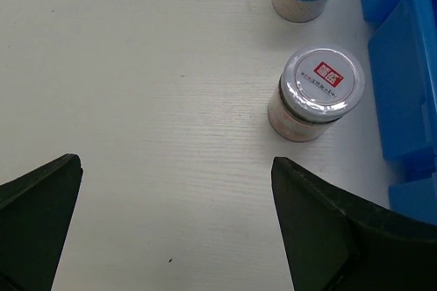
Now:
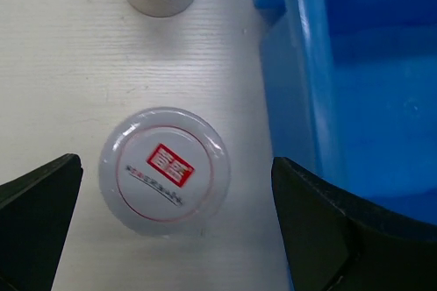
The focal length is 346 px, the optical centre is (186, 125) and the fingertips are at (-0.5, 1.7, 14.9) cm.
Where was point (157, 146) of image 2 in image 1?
[320, 62]
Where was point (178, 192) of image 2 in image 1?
[333, 89]
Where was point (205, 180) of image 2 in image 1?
[349, 88]
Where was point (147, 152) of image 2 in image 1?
[315, 66]
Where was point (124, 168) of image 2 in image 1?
[300, 74]
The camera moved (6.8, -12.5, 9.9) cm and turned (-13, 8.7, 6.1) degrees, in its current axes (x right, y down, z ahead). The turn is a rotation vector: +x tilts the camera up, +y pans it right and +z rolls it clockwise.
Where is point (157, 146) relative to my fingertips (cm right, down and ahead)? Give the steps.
In image 1: (320, 62)
Lens distortion: small
With the camera's turn undone = (320, 62) rotated by (13, -8.7, -6.1) degrees = (258, -31)
Disparity in y = -31 - 146 = -177 px
Pixels from centre = -31 - 125 = -156 px
Depth = (focal length × move down - pixels from centre × move ahead) / disparity = (346 × (-12.5) - (-156) × 9.9) / (-177) = (-4325 - (-1544.4)) / (-177) = -2780.6 / (-177) = 15.7 cm
Right of the camera = (x - centre x) × depth / focal length = (157 - 186) × 15.7 / 346 = -1.3 cm
Down from the camera = (y - centre y) × depth / focal length = (146 - 125) × 15.7 / 346 = 1.0 cm
From the fingertips = (right, down, depth) - fingertips = (-1.3, 1.0, 15.7) - (-0.5, 1.7, 14.9) = (-0.8, -0.7, 0.8) cm
If I closed now, would that point be between the fingertips? maybe
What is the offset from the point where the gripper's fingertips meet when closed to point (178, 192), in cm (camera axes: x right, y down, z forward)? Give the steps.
In image 1: (333, 89)
Lens distortion: small
With the camera's turn undone = (333, 89) rotated by (13, -8.7, -6.1) degrees = (272, -3)
Disparity in y = -3 - 192 = -195 px
Pixels from centre = -3 - 125 = -128 px
Depth = (focal length × move down - pixels from centre × move ahead) / disparity = (346 × (-12.5) - (-128) × 9.9) / (-195) = (-4325 - (-1267.2)) / (-195) = -3057.8 / (-195) = 15.7 cm
Right of the camera = (x - centre x) × depth / focal length = (178 - 186) × 15.7 / 346 = -0.4 cm
Down from the camera = (y - centre y) × depth / focal length = (192 - 125) × 15.7 / 346 = 3.0 cm
From the fingertips = (right, down, depth) - fingertips = (-0.4, 3.0, 15.7) - (-0.5, 1.7, 14.9) = (0.1, 1.3, 0.8) cm
If I closed now, would that point be between the fingertips? maybe
